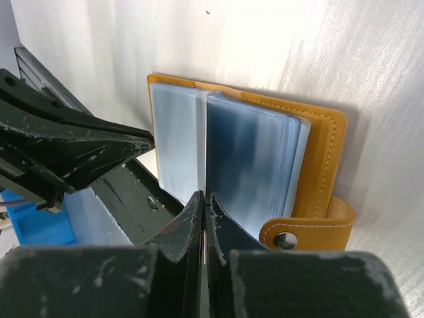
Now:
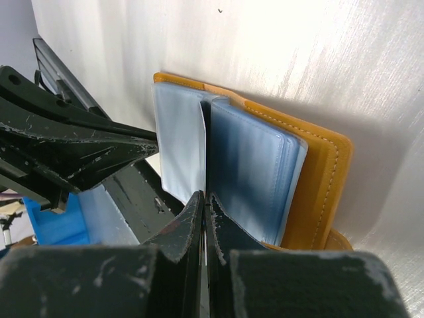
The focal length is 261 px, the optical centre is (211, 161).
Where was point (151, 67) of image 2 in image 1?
[142, 69]
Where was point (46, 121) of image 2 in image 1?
[43, 121]
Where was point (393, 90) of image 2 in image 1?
[360, 74]
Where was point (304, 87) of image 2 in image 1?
[286, 76]
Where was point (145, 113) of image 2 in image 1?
[137, 115]
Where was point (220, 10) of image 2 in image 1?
[208, 12]
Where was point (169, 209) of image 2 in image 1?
[162, 206]
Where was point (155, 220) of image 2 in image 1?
[149, 219]
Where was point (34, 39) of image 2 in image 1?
[16, 48]
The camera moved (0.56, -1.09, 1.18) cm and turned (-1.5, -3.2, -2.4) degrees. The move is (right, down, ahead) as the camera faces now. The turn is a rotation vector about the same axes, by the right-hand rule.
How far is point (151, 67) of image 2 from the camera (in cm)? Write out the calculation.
Same point in image 1: (142, 69)
Lens distortion: small
Corrected for the turn = (142, 69) rotated by (1.5, 3.2, 2.4) degrees = (161, 60)
Shift in x = 161 - 151 = 10 px
Pixels from centre = 161 - 211 = -50 px
Depth = (focal length × move right - pixels from centre × move ahead) / shift = (261 × 0.56 - (-50) × 1.18) / 10 = (146.16 - (-59)) / 10 = 205.16 / 10 = 20.5 cm
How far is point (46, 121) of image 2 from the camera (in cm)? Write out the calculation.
Same point in image 1: (43, 121)
Lens distortion: small
Corrected for the turn = (43, 121) rotated by (1.5, 3.2, 2.4) degrees = (64, 109)
Shift in x = 64 - 46 = 18 px
Pixels from centre = 64 - 211 = -147 px
Depth = (focal length × move right - pixels from centre × move ahead) / shift = (261 × 0.56 - (-147) × 1.18) / 18 = (146.16 - (-173.46)) / 18 = 319.62 / 18 = 17.8 cm
